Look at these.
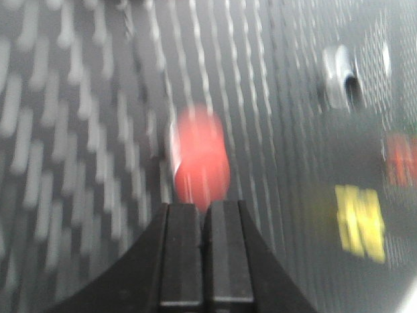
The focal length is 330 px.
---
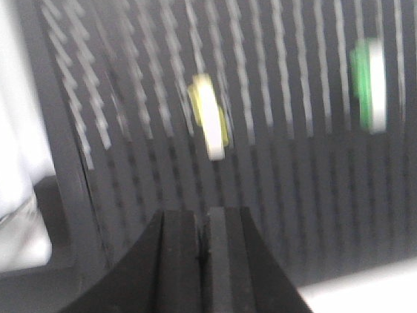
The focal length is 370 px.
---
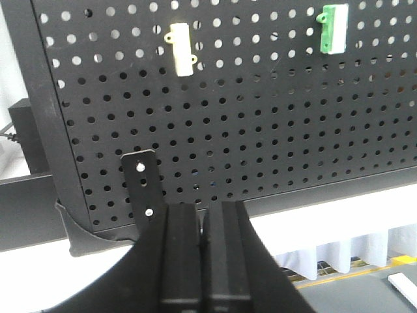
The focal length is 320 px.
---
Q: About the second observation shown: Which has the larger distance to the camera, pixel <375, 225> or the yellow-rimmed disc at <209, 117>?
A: Pixel <375, 225>.
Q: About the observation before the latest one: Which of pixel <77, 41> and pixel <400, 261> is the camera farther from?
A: Looks like pixel <400, 261>.
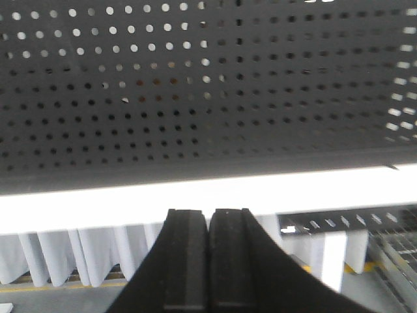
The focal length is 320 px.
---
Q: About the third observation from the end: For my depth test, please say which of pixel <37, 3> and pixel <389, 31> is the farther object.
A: pixel <389, 31>
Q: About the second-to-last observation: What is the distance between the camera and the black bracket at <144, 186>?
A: Estimated at 28.3 centimeters.
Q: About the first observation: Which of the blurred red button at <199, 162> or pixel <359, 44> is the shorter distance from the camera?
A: Looks like the blurred red button at <199, 162>.
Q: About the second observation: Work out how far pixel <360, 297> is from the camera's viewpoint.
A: Maybe 32.8 centimeters.
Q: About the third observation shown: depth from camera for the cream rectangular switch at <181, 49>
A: Approximately 23.9 centimeters.
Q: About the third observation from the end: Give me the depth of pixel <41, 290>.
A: I'd say 31.6 centimeters.
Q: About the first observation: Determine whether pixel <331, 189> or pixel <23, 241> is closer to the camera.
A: Pixel <23, 241>.
